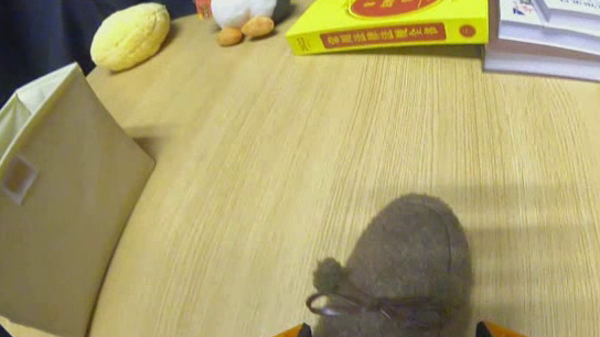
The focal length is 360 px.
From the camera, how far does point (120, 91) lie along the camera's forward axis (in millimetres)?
596

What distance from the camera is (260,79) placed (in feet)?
1.542

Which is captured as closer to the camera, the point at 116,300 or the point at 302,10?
the point at 116,300

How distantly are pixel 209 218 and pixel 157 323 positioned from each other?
0.126 metres

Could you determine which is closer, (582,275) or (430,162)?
(582,275)

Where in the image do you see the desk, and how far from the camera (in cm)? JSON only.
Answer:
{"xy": [559, 193], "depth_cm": 24.5}

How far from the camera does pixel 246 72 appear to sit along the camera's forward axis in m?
0.494

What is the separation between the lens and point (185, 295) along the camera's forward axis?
0.294 meters

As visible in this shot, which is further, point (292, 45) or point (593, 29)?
point (292, 45)

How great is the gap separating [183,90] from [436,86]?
14.03 inches

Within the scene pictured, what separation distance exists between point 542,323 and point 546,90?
0.277 meters

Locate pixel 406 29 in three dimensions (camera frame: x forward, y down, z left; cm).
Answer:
(37.9, -18.8, -11.4)

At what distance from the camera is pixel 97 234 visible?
33.7cm

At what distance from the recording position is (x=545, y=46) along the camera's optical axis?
307 mm

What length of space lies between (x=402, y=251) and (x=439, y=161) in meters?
0.145

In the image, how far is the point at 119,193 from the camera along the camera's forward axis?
0.367 meters

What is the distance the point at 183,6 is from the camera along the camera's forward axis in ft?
2.951

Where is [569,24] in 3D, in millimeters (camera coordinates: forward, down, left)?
(277, -186, -272)
